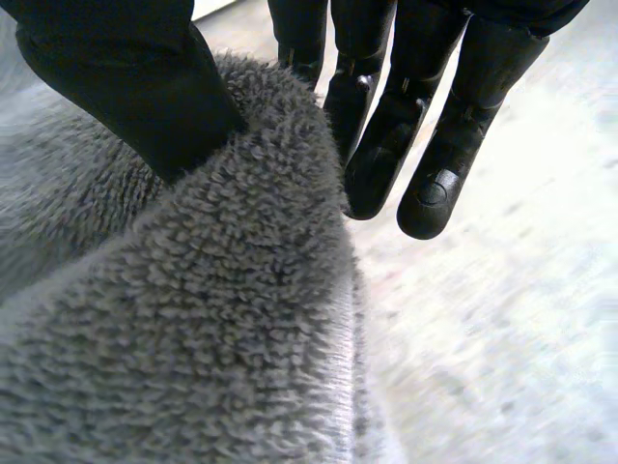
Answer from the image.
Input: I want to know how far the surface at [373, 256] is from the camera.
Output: 23.2 inches
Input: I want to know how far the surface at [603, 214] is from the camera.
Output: 24.2 inches
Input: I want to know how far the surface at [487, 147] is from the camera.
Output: 27.3 inches
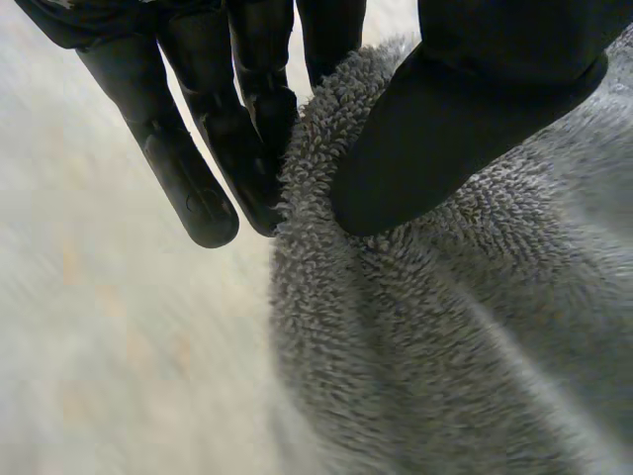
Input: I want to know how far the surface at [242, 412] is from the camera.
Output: 19.4 inches
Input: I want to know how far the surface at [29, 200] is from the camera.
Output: 22.1 inches
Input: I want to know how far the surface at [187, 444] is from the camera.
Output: 18.7 inches
